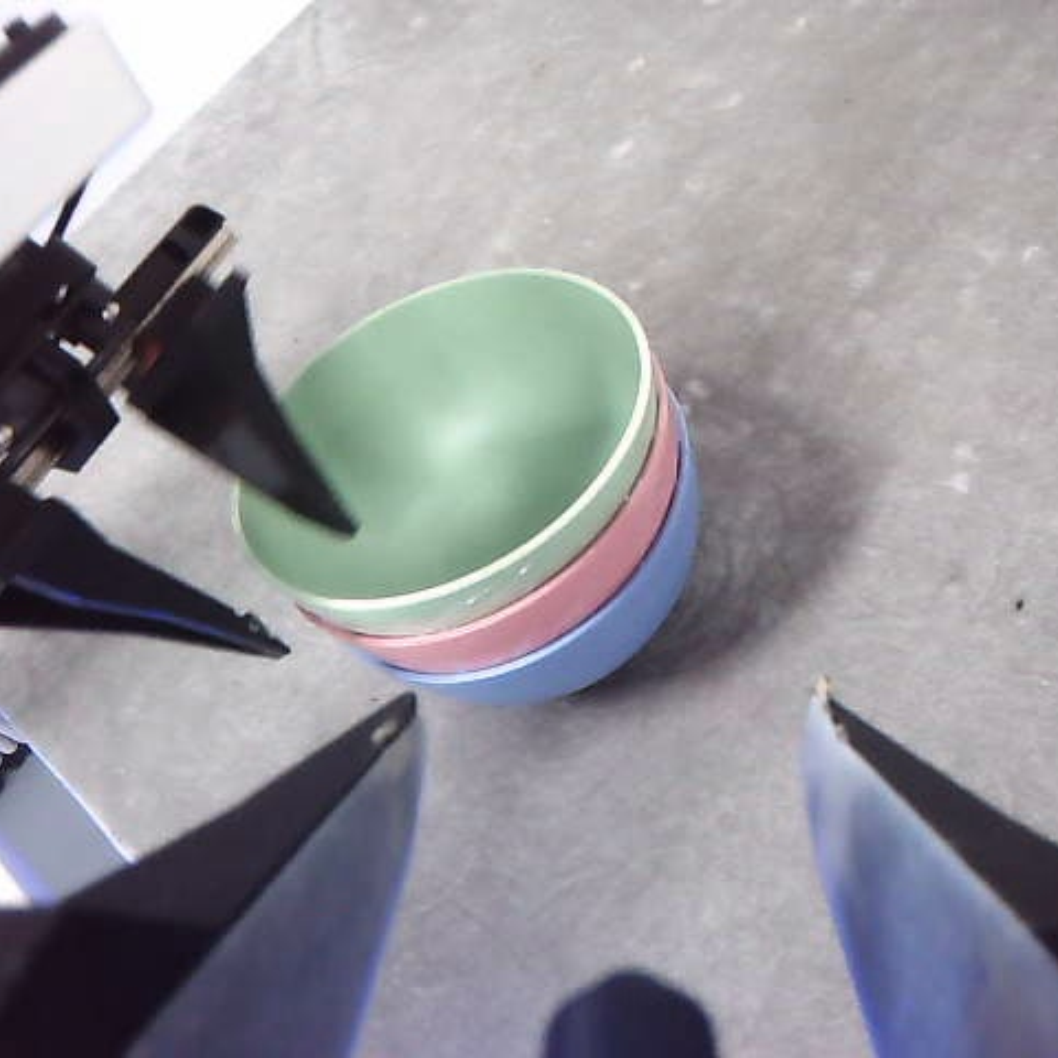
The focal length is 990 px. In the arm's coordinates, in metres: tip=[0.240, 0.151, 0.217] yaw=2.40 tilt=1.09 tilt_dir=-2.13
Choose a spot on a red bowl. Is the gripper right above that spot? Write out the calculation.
Red bowl: pixel (611, 549)
Spot straight below the gripper: (833, 1050)
Gap right in the image ≈ -0.037 m
Gap up in the image ≈ 0.116 m
Image right, in the arm's axes = (cos(yaw), sin(yaw)) = (cos(2.40), sin(2.40)) = (-0.737, 0.675)
Image up, in the arm's axes = (-sin(yaw), cos(yaw)) = (-0.675, -0.737)
Move = gap right * image right + gap up * image up = -0.037 * (-0.737, 0.675) + 0.116 * (-0.675, -0.737) = (-0.051, -0.110) m
Target = tip + move = (0.240, 0.151) + (-0.051, -0.110) = (0.189, 0.041) m
Length of the move = sqrt((-0.051)^2 + (-0.110)^2) = 0.121 m
Lined up (within 0.02 m)? 0.121 >= 0.02, so no
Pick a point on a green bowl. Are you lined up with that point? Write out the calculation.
Green bowl: pixel (479, 433)
Spot straight below the gripper: (833, 1050)
Gap right in the image ≈ -0.105 m
Gap up in the image ≈ 0.215 m
Image right, in the arm's axes = (cos(yaw), sin(yaw)) = (cos(2.40), sin(2.40)) = (-0.737, 0.675)
Image up, in the arm's axes = (-sin(yaw), cos(yaw)) = (-0.675, -0.737)
Move = gap right * image right + gap up * image up = -0.105 * (-0.737, 0.675) + 0.215 * (-0.675, -0.737) = (-0.068, -0.229) m
Target = tip + move = (0.240, 0.151) + (-0.068, -0.229) = (0.172, -0.078) m
Length of the move = sqrt((-0.068)^2 + (-0.229)^2) = 0.239 m
Lined up (within 0.02 m)? 0.239 >= 0.02, so no
